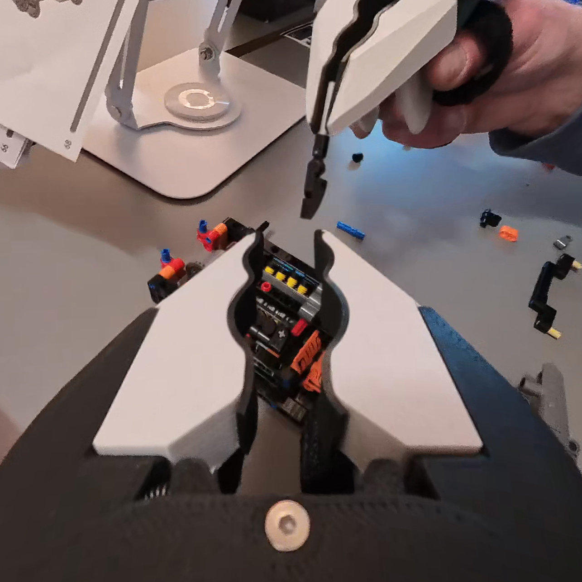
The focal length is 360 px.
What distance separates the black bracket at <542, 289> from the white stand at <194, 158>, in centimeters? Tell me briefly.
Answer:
Just about 29.9 cm.
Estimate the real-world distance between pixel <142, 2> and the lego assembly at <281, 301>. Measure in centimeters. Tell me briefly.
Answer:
About 20.4 cm, straight-line.
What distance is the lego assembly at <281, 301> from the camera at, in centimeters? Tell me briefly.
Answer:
The camera is 21.2 cm from the lego assembly at <281, 301>.
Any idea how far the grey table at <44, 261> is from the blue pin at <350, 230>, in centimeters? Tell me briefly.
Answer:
Somewhere around 21.7 cm.
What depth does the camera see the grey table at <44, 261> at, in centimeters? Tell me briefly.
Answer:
Roughly 23.7 cm.
